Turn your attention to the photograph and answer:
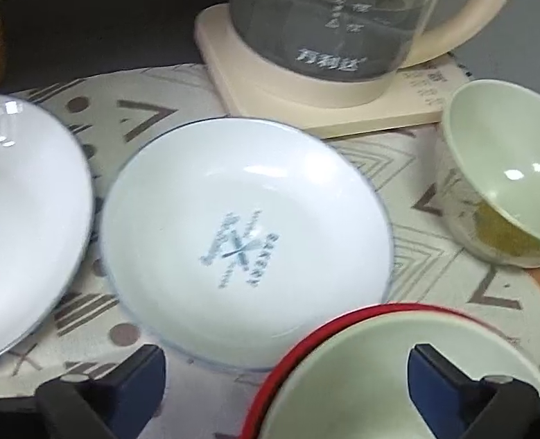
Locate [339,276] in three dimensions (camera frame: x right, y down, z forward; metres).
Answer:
(0.043, 0.035, 0.319)

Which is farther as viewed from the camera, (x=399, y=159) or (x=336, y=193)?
(x=399, y=159)

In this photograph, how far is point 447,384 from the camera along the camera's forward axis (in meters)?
0.115

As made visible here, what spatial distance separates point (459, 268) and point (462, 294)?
2.1 cm

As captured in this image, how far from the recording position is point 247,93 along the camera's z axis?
0.366 metres

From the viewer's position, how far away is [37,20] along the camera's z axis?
1.252 ft

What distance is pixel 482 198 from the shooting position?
0.938 ft

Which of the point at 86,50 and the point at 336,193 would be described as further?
the point at 86,50

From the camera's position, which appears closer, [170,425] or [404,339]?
[404,339]

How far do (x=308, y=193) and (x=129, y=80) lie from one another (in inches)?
6.57

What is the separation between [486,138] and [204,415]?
0.288 metres

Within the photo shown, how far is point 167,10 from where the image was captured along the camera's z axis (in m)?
0.423

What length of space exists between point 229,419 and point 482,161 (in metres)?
0.273

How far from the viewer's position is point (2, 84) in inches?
14.18

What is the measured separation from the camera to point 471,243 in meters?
0.333

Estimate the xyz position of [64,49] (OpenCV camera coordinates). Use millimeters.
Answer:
(-170, -140, 386)

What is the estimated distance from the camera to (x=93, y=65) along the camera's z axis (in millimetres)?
383

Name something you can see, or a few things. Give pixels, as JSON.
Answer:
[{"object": "red dish", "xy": [256, 412]}, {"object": "pale green bowl", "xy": [350, 426]}, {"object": "glass kettle", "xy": [342, 3]}]
